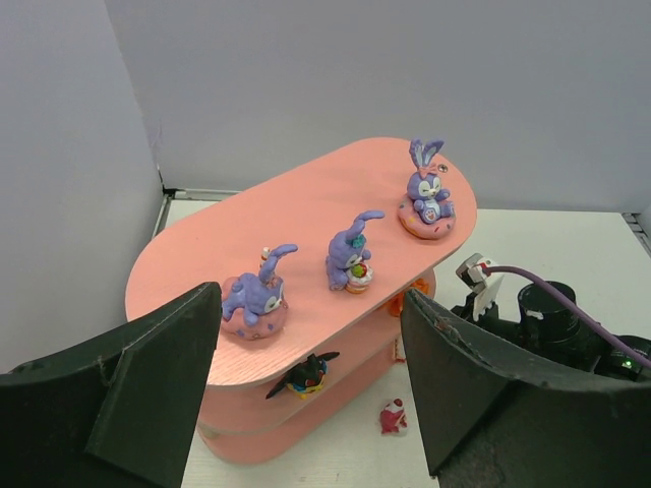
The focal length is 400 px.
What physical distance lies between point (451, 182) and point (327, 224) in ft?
0.548

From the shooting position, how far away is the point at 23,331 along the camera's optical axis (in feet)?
1.486

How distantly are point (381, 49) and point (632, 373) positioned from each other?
1.912ft

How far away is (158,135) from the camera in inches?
31.85

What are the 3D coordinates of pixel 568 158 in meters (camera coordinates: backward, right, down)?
(-0.869, 0.536, -0.199)

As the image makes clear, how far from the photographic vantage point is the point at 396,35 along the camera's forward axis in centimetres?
66.0

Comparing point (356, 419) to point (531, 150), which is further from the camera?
point (531, 150)

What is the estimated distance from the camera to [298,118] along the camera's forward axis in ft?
2.563

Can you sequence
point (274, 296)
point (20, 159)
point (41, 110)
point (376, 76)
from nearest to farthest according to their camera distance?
1. point (274, 296)
2. point (20, 159)
3. point (41, 110)
4. point (376, 76)

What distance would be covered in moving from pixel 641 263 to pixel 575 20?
1.875ft

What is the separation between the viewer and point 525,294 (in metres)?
0.441

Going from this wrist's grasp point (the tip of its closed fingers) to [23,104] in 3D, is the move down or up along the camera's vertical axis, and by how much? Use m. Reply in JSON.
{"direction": "up", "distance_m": 0.177}

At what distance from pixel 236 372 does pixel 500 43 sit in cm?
68.0

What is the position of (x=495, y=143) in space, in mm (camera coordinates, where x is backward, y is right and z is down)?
(-836, 362, -220)

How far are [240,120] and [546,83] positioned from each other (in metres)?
0.580

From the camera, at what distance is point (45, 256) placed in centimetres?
48.8

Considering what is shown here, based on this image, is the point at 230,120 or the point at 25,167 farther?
the point at 230,120

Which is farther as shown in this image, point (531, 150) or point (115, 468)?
point (531, 150)

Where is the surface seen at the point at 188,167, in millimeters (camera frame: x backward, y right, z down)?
(-876, -296, -179)

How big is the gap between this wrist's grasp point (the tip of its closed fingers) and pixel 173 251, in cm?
25.8

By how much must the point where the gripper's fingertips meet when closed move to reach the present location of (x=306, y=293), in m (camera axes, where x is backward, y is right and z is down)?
(-0.216, -0.010, 0.024)

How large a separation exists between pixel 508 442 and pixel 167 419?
79 millimetres

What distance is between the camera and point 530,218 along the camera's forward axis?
95.9cm

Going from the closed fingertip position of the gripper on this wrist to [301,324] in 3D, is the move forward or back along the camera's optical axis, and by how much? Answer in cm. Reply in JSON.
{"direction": "forward", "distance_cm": 19.8}

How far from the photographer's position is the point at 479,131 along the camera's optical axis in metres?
0.813

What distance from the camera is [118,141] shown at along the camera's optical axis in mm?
677

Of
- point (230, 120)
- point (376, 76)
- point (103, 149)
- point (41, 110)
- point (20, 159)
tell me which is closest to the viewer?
point (20, 159)
